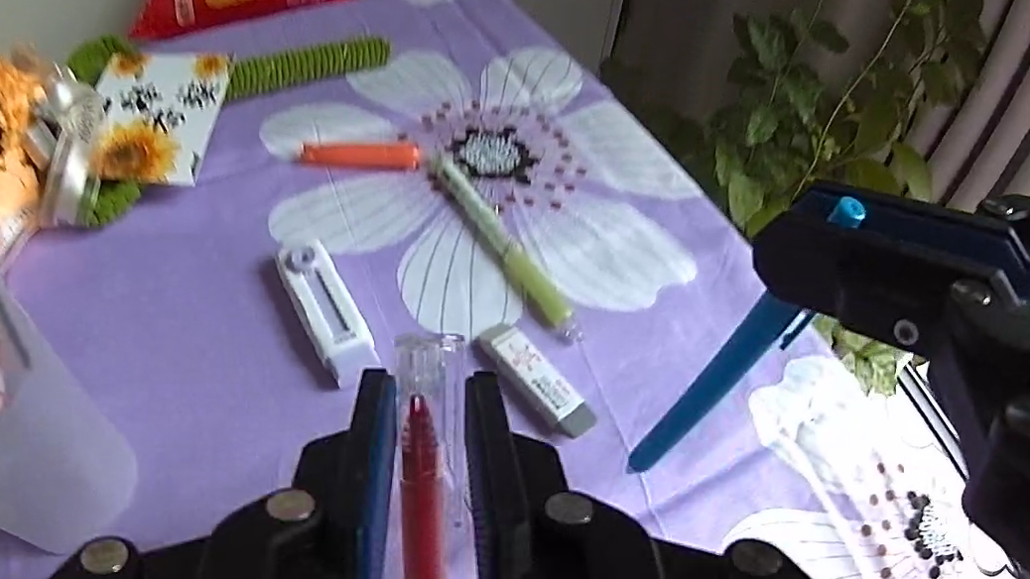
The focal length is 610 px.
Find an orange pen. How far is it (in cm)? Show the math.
Location: (358, 157)
Opposite edges: (298, 153), (423, 157)
Apparent size = √((423 − 298)² + (157 − 153)²) = 125 px
Actual size ≈ 7.2 cm
Distance from the camera = focal length × actual size / apparent size = 610 × 7.2 / 125 = 35.1 cm
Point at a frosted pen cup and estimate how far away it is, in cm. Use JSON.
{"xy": [7, 443], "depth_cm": 13.9}
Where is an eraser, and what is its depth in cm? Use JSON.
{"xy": [539, 382], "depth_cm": 24.9}
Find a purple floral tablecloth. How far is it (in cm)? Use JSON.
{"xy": [195, 342], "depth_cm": 26.4}
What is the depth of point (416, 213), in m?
0.325
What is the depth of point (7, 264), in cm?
27.3
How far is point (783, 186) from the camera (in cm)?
53.5
